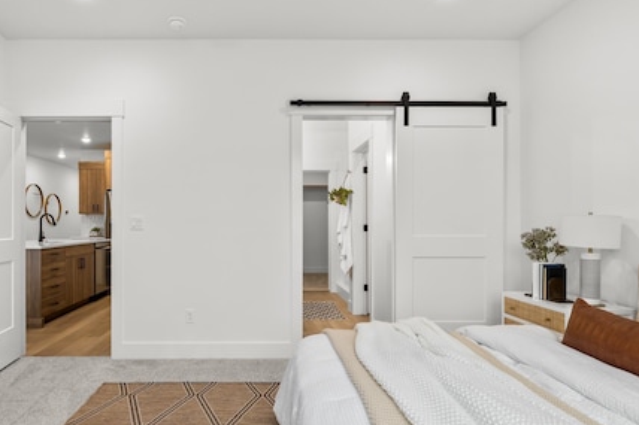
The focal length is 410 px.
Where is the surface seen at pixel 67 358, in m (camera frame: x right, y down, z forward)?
(-2.11, 1.23, 3.18)

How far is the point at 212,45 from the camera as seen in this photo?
11.2 ft

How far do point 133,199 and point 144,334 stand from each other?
114 centimetres

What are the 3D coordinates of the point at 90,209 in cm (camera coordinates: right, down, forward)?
(-377, -4, 633)

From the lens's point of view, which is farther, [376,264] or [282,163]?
[376,264]

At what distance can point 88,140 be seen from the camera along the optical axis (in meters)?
5.49

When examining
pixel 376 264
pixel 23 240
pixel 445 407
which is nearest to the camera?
pixel 445 407

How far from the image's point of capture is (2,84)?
3157 millimetres

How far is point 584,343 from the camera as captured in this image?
1792 mm

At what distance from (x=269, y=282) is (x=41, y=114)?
238 cm

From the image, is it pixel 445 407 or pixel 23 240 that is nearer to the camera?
pixel 445 407

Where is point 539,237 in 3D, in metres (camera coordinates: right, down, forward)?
(1.50, 0.18, 2.99)

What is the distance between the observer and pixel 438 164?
355cm

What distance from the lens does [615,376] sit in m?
1.53

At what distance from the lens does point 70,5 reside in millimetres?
2794

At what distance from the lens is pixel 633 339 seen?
1621mm

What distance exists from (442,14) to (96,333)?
14.0ft

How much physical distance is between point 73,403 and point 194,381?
78 centimetres

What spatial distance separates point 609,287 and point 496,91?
5.81 ft

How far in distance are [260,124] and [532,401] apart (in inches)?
110

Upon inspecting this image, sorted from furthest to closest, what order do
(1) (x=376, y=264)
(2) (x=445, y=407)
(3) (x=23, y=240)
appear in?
(1) (x=376, y=264) → (3) (x=23, y=240) → (2) (x=445, y=407)

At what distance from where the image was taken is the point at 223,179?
3.38 metres
